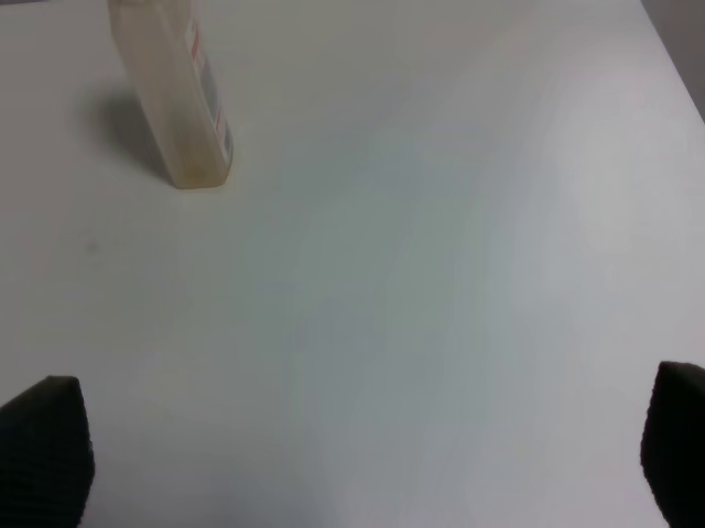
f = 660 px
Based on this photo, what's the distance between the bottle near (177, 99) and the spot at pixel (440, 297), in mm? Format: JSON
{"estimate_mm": 218}
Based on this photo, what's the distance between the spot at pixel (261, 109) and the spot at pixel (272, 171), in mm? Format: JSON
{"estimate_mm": 78}
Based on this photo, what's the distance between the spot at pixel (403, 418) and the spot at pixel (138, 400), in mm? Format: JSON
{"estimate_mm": 163}
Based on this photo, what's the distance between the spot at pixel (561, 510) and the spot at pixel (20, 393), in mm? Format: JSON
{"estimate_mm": 328}
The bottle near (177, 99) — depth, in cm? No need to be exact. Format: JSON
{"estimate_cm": 44}
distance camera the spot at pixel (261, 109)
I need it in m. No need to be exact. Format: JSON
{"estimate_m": 0.57}
